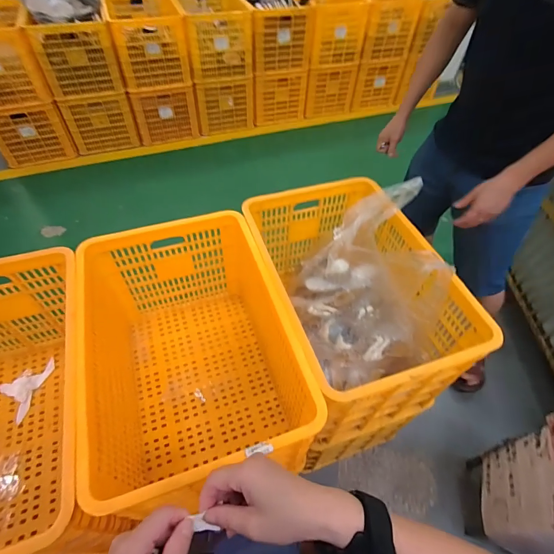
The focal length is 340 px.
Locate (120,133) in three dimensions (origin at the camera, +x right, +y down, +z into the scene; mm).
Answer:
(-1050, -961, 2310)

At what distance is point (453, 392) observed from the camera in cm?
139.3

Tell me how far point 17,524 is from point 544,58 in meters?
1.519

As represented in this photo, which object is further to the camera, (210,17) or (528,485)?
(210,17)

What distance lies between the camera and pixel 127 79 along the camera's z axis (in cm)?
210.5

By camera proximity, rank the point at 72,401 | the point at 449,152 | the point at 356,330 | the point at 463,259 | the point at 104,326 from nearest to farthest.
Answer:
the point at 72,401, the point at 104,326, the point at 356,330, the point at 449,152, the point at 463,259

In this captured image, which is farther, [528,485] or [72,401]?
[528,485]

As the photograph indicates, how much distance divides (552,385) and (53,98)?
112.82 inches

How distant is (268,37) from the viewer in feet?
7.362

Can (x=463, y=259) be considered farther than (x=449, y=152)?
Yes

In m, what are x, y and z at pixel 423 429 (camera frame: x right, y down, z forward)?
(0.563, 0.584, 1.321)

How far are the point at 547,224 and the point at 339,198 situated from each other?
0.894m

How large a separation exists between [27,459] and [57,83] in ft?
6.694

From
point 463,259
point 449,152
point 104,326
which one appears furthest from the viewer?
point 463,259

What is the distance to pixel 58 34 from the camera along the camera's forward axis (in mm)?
1845

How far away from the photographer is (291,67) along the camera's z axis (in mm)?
2413

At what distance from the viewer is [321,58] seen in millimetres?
2481

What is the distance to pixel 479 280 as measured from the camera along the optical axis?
1130mm

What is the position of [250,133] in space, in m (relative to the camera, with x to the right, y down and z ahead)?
(-0.205, -1.099, 2.634)

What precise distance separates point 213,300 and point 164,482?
68.4 centimetres

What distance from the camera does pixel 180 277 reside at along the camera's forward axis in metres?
1.076

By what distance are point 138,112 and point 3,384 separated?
1894mm

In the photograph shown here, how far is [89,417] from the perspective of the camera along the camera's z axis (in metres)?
0.615
